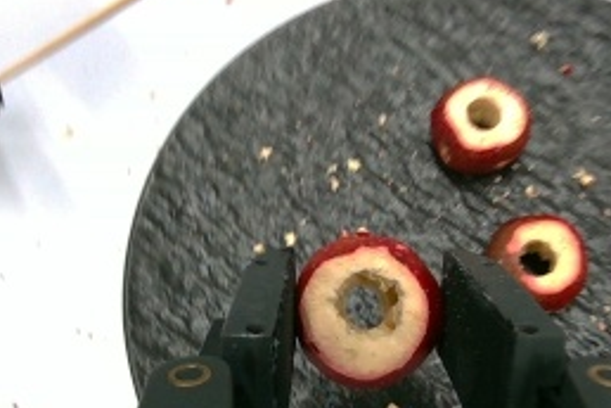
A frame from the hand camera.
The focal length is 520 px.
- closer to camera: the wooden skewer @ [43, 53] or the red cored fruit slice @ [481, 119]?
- the red cored fruit slice
